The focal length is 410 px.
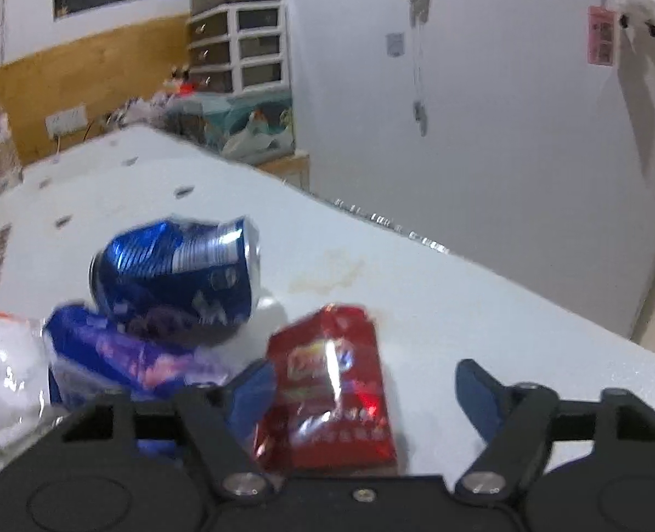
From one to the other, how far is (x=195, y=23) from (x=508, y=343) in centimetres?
139.1

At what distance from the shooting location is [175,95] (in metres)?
1.31

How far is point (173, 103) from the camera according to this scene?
4.153ft

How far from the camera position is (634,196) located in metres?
0.56

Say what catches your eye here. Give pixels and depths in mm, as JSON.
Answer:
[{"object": "red snack packet", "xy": [329, 390], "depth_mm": 132}]

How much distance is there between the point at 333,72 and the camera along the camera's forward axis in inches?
42.09

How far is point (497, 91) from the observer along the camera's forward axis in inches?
27.77

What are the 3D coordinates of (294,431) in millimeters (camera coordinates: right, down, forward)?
(-12, 54, 126)

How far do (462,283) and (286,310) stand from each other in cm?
11.5

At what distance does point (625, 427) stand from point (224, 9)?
1294 millimetres

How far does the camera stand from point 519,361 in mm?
192

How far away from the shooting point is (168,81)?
143.5 cm

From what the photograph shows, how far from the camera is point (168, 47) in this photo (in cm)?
140.9

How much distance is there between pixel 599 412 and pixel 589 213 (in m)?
0.73

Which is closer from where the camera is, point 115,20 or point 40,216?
point 40,216

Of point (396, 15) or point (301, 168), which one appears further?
point (301, 168)

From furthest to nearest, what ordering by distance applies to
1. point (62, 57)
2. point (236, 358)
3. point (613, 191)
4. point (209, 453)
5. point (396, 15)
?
point (62, 57) > point (396, 15) > point (613, 191) > point (236, 358) > point (209, 453)

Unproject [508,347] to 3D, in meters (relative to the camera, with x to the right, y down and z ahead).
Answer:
(0.097, 0.045, 0.201)
